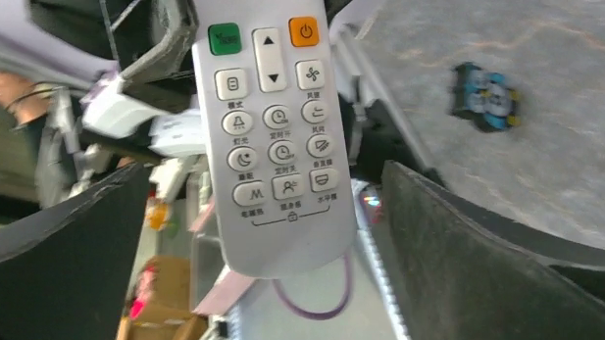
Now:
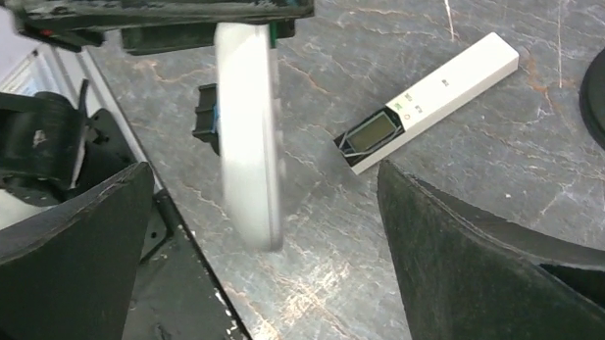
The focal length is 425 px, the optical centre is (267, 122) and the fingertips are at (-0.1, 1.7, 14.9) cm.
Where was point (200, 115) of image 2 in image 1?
[457, 94]
